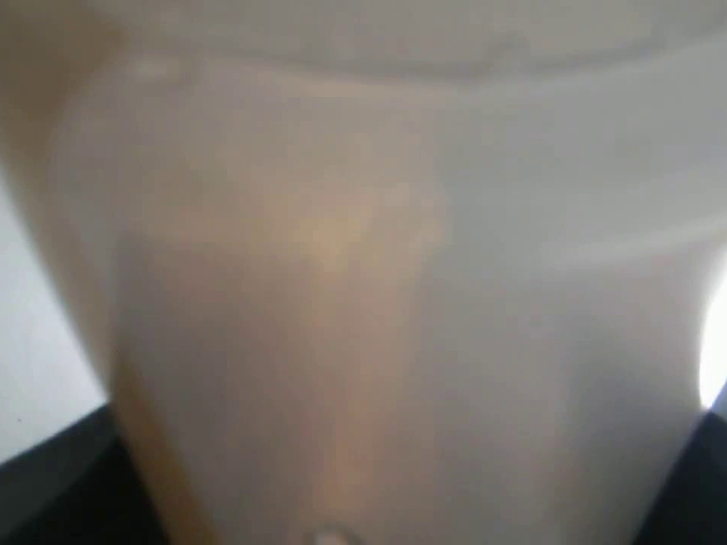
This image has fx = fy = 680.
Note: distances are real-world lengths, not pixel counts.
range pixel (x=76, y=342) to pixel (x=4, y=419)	4.3 cm.
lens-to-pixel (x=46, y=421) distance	31.2 cm.
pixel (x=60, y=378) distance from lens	31.3 cm.
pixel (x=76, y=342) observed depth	31.6 cm.
